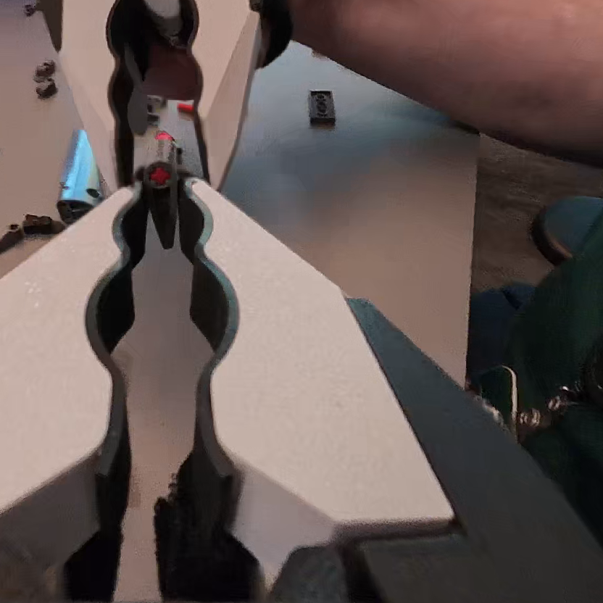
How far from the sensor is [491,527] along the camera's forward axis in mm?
72

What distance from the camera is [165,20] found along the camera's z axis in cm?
23.3

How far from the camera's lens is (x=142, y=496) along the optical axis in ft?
0.747

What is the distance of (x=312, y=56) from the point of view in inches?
16.89

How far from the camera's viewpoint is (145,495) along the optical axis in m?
0.228

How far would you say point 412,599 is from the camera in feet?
0.208

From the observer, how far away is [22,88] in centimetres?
37.7

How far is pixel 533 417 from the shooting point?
279 millimetres

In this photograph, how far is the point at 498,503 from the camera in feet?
0.244
